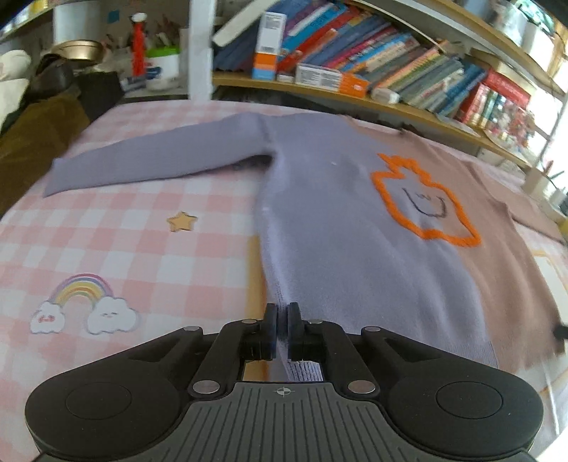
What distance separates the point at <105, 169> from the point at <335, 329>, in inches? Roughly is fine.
approximately 12 in
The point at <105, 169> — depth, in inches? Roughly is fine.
approximately 10 in
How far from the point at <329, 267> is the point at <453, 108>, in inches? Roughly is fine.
approximately 24 in
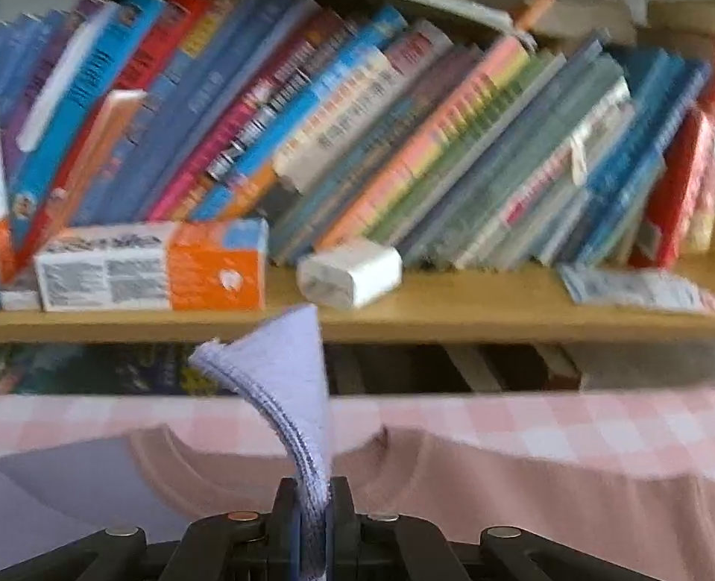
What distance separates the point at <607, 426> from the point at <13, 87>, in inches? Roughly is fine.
approximately 17 in
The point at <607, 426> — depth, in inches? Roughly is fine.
approximately 12 in
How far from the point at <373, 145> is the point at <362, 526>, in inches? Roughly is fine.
approximately 12 in
